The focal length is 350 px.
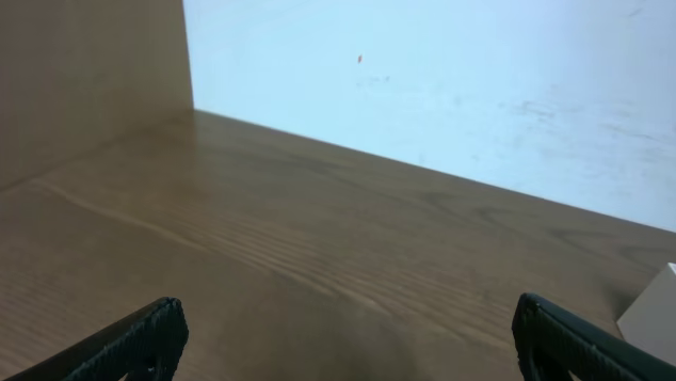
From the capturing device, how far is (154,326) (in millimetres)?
81

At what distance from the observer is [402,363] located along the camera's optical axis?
0.31m

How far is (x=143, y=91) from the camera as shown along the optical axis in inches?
24.37

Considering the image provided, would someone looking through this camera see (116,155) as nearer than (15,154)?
No

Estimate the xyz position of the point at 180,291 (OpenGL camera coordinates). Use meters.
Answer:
(-0.159, -0.103, -0.350)

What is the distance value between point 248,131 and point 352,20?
28.8 centimetres

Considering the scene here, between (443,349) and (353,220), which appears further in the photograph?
(353,220)

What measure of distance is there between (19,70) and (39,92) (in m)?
0.03

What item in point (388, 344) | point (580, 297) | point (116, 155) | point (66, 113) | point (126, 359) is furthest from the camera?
point (116, 155)

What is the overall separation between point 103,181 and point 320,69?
0.39 metres

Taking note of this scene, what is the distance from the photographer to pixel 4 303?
31.8 cm

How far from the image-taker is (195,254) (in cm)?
39.7

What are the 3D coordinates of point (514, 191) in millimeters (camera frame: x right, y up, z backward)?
(315, -2, -613)

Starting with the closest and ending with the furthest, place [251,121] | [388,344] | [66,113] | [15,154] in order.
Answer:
1. [388,344]
2. [15,154]
3. [66,113]
4. [251,121]

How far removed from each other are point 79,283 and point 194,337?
0.460ft

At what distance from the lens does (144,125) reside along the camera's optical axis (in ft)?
2.12

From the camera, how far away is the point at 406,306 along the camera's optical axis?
36.8 centimetres

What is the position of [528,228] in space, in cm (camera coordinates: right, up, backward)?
(28.9, -5.8, -52.0)

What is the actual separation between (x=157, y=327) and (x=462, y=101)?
57.3 centimetres

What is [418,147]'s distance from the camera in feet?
2.07

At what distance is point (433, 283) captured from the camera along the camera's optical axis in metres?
0.40

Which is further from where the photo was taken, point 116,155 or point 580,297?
point 116,155

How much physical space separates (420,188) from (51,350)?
50.0cm
